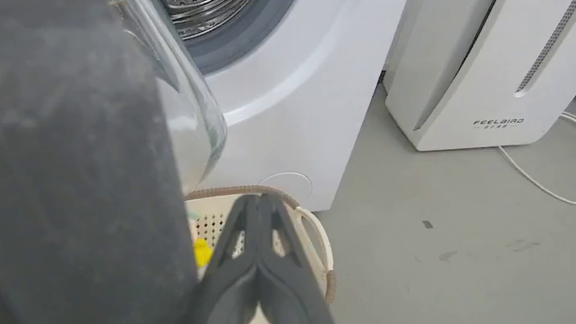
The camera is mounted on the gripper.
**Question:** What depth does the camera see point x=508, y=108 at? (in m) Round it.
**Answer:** 0.91 meters

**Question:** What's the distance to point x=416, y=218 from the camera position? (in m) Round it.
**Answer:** 0.84 meters

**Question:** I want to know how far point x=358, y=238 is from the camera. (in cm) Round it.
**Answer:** 78 centimeters

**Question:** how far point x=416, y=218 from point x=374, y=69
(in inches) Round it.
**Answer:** 16 inches

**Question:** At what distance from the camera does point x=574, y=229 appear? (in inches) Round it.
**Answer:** 35 inches

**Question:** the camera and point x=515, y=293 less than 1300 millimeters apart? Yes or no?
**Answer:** yes

